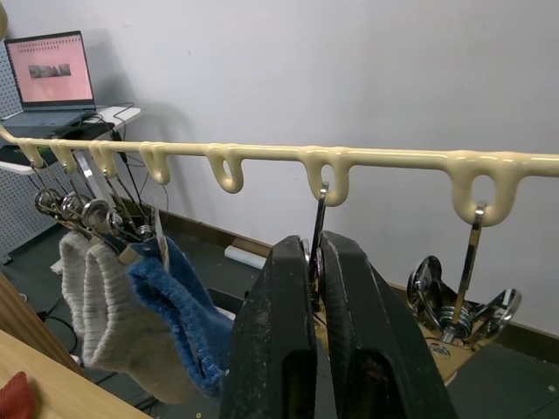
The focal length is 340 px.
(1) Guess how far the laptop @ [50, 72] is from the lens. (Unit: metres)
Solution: roughly 1.117m
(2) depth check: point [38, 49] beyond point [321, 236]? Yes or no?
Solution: yes
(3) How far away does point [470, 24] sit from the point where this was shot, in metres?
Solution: roughly 0.651m
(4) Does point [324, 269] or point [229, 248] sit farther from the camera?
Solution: point [229, 248]
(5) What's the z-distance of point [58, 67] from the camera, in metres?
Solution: roughly 1.103m
